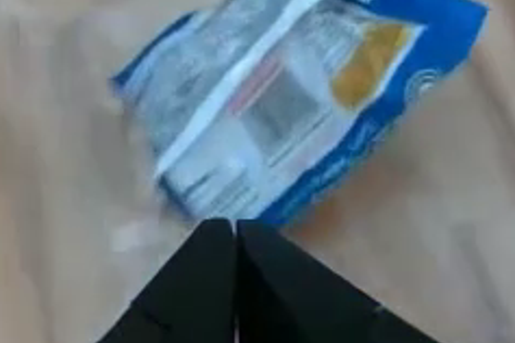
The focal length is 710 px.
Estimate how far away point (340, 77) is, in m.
0.250
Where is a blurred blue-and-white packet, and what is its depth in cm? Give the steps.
Pixel: (279, 90)
Opposite edges: (218, 6), (373, 145)
Size in the image = sqrt((373 - 218)^2 + (145 - 6)^2) = 208 px
Actual size: about 8.1 cm
Depth = focal length * actual size / size in the image = 710 * 8.1 / 208 = 27.6 cm
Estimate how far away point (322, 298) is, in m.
0.077
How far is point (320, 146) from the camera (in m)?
0.250
